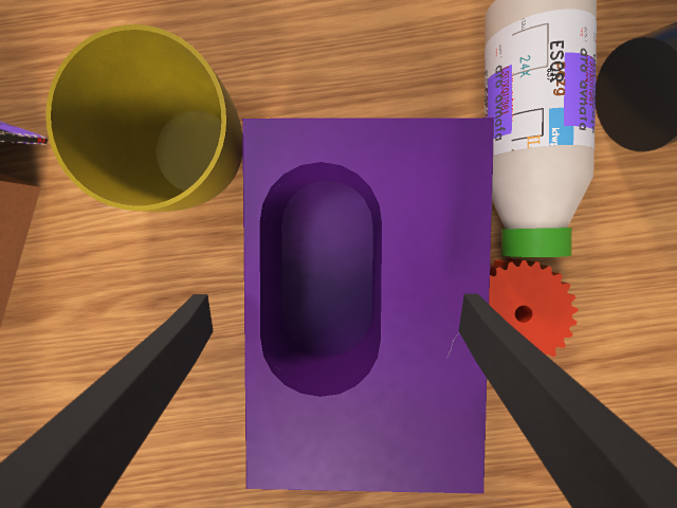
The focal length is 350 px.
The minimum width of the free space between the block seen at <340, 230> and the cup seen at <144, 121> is 0.6 cm.
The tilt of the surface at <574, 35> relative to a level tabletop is 9°.
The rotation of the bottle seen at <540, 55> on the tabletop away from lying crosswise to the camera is 89°.
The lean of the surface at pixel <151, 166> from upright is 25°.
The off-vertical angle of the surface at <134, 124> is 20°.
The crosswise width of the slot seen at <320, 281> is 4.8 cm.
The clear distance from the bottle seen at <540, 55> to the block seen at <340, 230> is 1.2 cm.
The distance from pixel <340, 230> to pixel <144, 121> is 11.5 cm.
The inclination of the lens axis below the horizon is 87°.
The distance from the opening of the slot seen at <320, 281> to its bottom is 4.7 cm.
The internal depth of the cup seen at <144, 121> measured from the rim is 5.5 cm.
